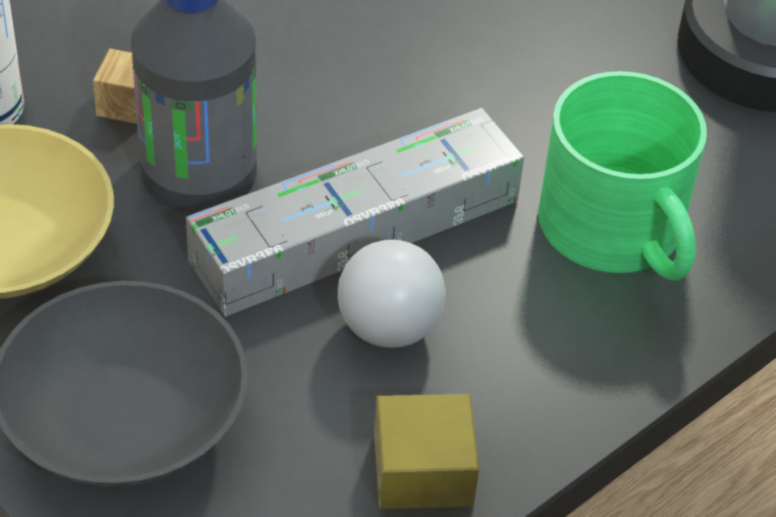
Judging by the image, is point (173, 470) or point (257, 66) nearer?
point (173, 470)

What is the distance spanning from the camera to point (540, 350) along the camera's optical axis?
954 millimetres

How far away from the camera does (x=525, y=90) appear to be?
1089mm

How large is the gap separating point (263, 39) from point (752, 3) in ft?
0.980

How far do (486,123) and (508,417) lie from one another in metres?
0.184

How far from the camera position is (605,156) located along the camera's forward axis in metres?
1.038

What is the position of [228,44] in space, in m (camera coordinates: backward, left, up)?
(-0.937, 0.084, 0.113)

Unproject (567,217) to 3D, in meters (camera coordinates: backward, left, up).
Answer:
(-0.980, -0.098, 0.022)

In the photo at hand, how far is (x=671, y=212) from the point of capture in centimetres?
93.7

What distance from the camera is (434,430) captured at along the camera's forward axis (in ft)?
2.868

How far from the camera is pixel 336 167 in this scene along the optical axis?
98.6 cm

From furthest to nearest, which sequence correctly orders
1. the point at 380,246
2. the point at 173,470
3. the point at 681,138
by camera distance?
the point at 681,138 > the point at 380,246 > the point at 173,470

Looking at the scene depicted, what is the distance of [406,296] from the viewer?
91.1 cm

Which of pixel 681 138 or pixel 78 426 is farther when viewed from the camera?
pixel 681 138

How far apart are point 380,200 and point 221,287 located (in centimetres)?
10.0

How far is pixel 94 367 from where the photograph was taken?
0.927 metres

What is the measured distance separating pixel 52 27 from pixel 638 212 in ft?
1.288

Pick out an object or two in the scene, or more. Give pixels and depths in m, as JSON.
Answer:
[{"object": "box", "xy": [352, 209], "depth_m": 0.965}, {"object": "bowl", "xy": [120, 383], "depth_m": 0.921}]
